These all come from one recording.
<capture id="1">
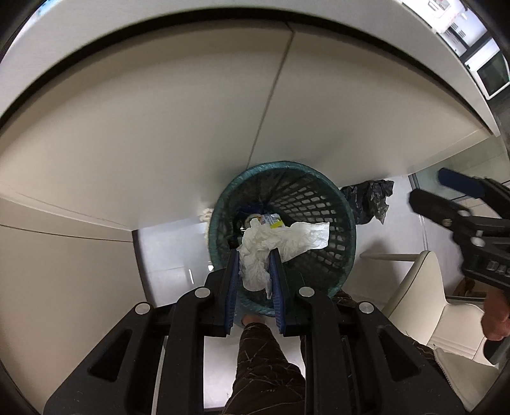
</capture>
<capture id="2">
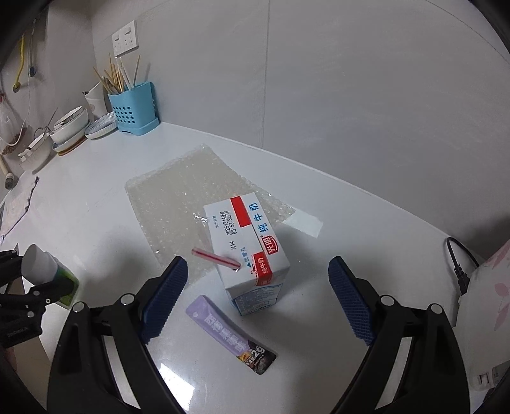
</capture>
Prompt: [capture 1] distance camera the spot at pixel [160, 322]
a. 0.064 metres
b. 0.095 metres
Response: a

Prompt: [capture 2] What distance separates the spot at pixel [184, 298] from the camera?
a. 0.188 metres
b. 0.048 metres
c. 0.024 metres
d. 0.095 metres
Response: a

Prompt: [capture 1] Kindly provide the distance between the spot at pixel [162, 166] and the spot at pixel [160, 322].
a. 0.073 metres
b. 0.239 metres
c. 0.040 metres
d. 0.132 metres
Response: b

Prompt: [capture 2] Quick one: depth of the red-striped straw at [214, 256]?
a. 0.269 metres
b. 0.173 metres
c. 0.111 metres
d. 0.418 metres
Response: c

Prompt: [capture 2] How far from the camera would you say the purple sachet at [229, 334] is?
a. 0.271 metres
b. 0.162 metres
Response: b

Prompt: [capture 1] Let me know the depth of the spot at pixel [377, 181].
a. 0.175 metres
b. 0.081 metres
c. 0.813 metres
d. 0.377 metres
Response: c

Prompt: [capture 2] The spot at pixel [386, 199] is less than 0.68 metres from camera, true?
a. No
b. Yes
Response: b

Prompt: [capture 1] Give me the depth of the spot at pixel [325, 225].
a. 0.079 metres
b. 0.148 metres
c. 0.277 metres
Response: b

